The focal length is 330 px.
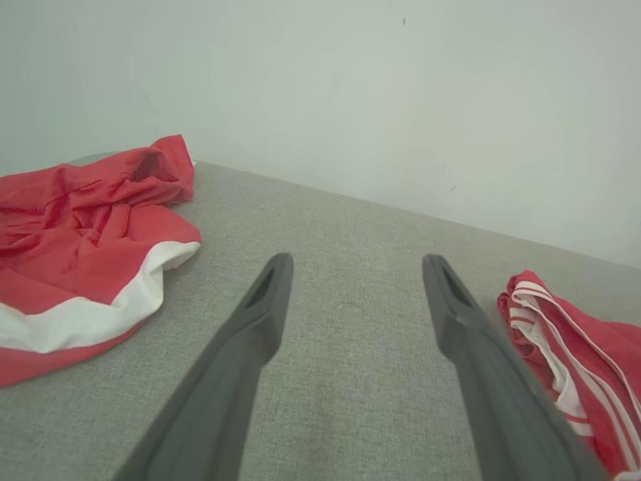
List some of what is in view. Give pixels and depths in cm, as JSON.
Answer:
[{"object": "jersey", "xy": [639, 374], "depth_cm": 20.6}]

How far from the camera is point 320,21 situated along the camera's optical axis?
523mm

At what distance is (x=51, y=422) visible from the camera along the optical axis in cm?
16.2

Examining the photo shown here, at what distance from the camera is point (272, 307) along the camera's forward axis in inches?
3.25

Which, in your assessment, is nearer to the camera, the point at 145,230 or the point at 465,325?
the point at 465,325

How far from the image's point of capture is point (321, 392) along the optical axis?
0.193 metres

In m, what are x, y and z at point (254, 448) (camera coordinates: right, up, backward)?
(-0.034, -0.107, -0.163)

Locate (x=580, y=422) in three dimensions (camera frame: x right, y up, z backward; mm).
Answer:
(168, -118, -185)

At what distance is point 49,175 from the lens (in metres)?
0.294

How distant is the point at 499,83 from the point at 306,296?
20.81 inches

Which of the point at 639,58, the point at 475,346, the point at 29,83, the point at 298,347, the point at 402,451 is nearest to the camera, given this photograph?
the point at 475,346

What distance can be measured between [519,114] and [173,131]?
63.1 cm

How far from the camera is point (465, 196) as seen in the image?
629 mm

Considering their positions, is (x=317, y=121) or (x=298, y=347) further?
(x=317, y=121)

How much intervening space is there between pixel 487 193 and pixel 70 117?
808 mm

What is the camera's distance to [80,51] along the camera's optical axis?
57.4 cm

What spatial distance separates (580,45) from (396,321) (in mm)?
594

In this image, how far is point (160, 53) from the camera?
22.28 inches
